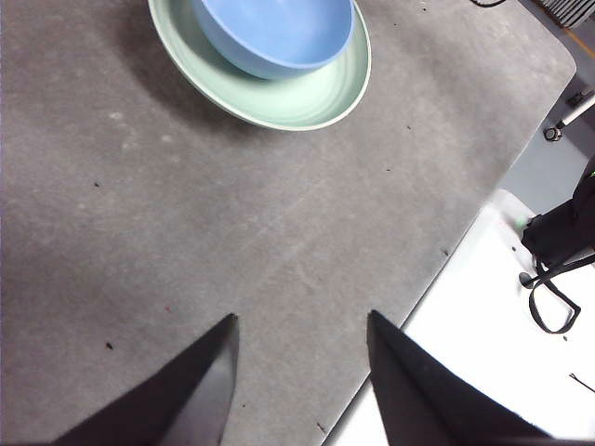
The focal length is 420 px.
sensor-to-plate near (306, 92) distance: 0.42m.
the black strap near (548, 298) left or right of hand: Right.
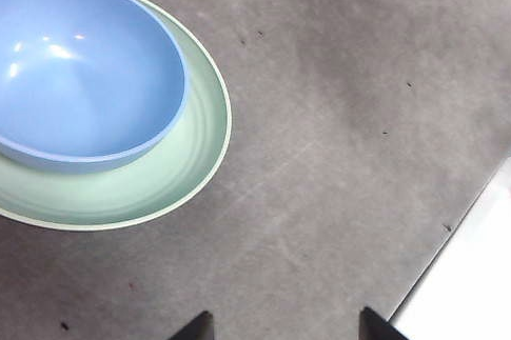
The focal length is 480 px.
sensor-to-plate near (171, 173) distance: 0.33m.
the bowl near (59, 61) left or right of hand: Left.
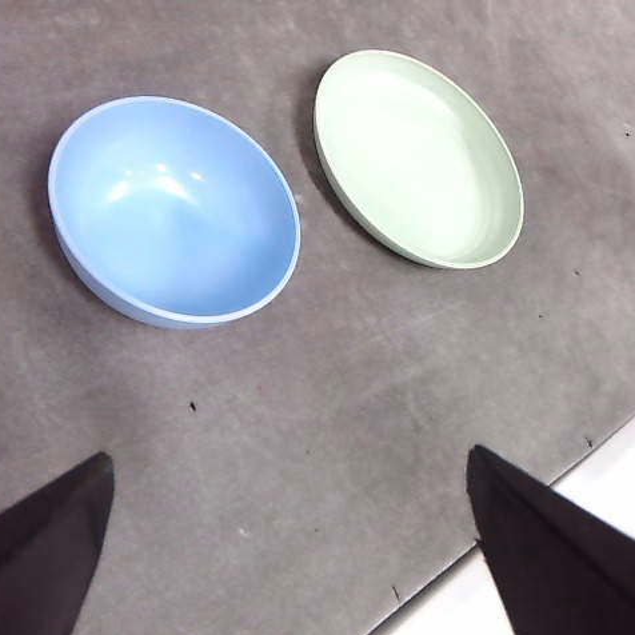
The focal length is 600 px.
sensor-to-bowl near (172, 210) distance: 0.37m.
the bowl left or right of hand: Left.
